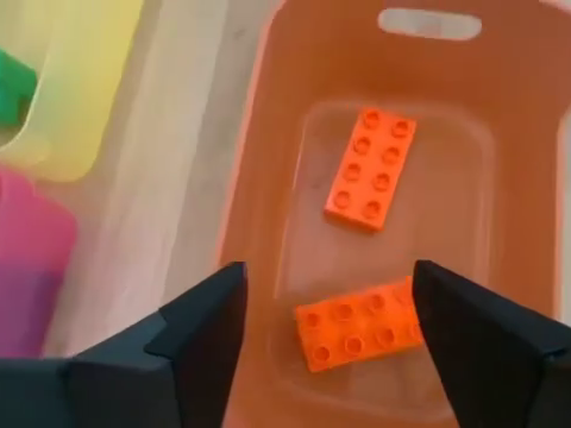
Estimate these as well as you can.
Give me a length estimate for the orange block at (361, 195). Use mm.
62 mm
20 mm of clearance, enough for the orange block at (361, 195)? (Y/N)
N
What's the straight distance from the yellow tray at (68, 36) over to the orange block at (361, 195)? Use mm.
165 mm
